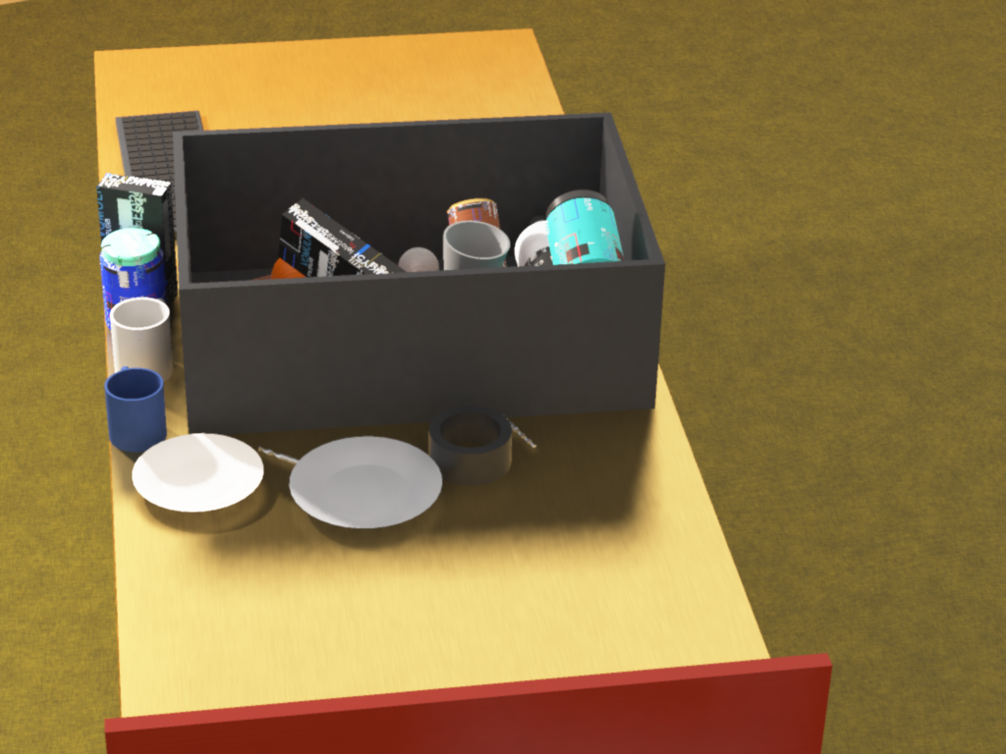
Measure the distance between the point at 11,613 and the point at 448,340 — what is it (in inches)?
55.45

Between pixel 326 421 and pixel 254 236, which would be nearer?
pixel 326 421

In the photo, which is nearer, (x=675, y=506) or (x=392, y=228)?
(x=675, y=506)

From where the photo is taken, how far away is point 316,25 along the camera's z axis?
5.948m

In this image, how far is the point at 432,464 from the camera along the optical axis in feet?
9.615

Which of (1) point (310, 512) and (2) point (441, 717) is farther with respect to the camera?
(1) point (310, 512)

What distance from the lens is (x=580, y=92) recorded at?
223.50 inches

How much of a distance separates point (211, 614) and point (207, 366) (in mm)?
366

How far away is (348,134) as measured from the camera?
3.224m

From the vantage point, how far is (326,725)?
2397mm

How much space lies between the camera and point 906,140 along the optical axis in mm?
5513

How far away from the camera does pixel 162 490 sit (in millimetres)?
2897

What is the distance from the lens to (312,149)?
3.231 meters

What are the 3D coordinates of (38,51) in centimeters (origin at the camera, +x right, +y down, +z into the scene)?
(-113.4, -79.5, 579.5)

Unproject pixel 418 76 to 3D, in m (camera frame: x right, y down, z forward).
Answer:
(-0.137, -0.486, 3.827)

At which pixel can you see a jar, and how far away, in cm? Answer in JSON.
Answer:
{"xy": [132, 268], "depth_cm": 311.8}

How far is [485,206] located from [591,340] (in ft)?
0.909

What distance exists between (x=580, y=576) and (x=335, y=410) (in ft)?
1.382
